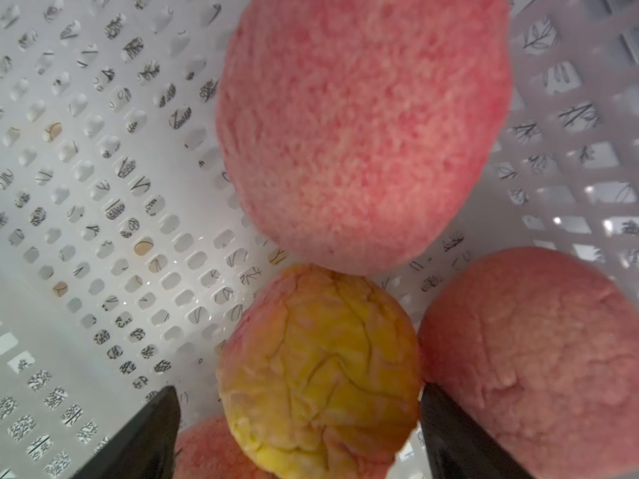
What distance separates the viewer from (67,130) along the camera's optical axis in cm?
11.7

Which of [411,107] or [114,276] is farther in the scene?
[114,276]

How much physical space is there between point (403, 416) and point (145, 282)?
119 mm

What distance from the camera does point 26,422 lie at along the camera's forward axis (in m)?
0.117

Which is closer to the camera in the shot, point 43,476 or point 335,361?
point 335,361

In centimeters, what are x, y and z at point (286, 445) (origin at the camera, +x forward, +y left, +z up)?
(8.0, 0.9, -5.2)

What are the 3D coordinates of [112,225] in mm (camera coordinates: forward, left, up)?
(126, 95, 6)

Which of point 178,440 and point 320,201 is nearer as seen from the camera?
point 320,201

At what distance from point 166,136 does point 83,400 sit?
0.126 m

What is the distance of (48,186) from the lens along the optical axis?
0.121m

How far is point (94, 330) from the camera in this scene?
136 mm

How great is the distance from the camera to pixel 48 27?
0.108 metres

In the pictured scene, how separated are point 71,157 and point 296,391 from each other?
13.1cm

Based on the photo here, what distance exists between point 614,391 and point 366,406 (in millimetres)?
63

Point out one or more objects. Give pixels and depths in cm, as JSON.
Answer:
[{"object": "peach", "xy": [322, 368], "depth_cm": 8.3}, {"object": "basket", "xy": [9, 198], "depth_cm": 12.2}]

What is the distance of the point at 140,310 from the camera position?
13.5cm

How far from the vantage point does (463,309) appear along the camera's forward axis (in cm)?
10.1

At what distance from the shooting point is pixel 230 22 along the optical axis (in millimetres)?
109
